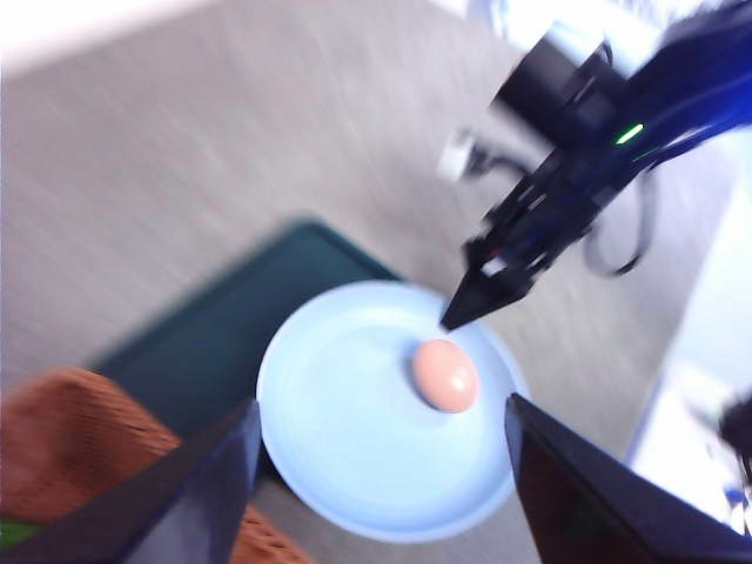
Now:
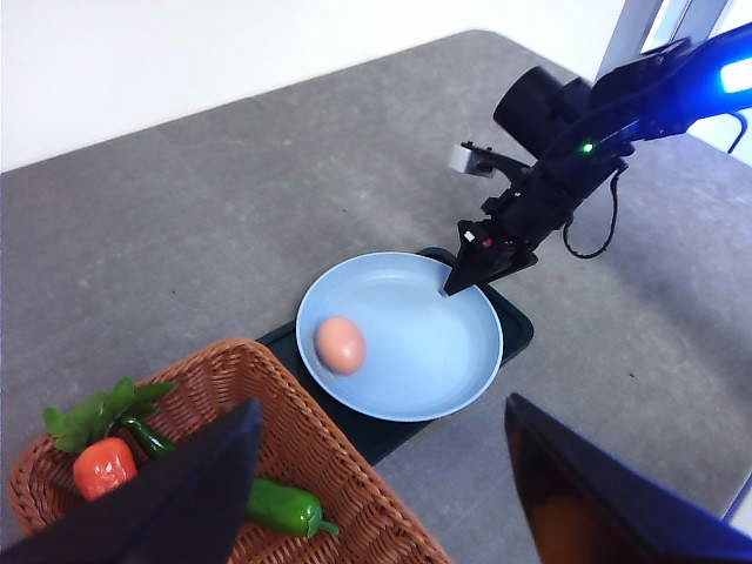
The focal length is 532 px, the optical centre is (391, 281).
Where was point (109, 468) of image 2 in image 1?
out of view
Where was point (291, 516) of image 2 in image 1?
out of view
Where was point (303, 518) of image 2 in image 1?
out of view
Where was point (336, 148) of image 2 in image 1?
[183, 111]
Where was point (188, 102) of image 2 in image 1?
out of view
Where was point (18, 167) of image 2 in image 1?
out of view
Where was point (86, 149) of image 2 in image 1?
out of view
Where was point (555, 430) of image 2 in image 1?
on the gripper
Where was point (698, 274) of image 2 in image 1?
hidden
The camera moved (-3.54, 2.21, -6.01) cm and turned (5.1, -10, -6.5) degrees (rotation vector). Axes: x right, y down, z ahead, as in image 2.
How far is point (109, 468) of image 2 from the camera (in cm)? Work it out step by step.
In image 1: out of view, so can't triangulate
Depth by eye ≈ 36.5 cm
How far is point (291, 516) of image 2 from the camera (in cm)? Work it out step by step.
In image 1: out of view, so can't triangulate
Depth by eye ≈ 37.8 cm
